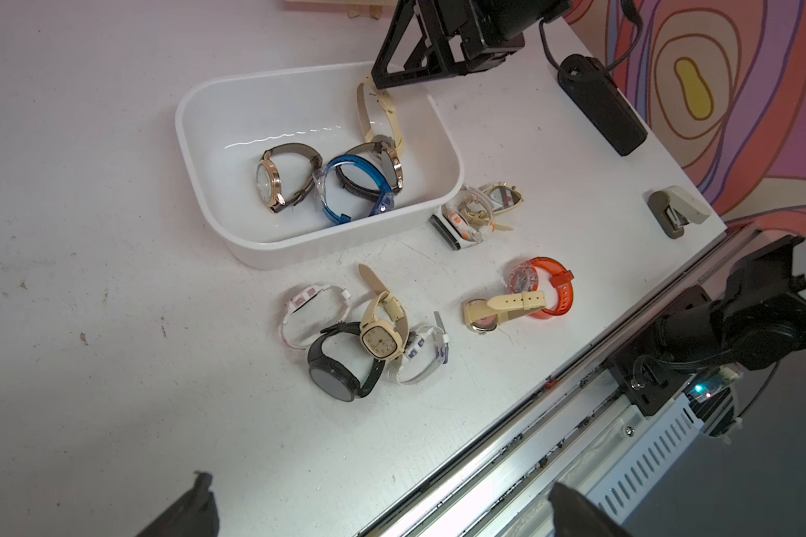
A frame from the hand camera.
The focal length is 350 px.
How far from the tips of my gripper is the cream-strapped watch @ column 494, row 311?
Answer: 0.272 m
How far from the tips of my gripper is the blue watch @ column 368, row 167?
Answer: 0.328 m
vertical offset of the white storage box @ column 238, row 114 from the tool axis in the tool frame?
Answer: up by 0.092 m
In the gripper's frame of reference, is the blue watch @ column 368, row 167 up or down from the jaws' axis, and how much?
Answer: up by 0.047 m
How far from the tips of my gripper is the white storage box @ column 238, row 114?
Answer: 0.358 m
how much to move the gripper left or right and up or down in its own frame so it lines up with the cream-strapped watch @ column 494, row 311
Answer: right by 0.112 m, down by 0.066 m
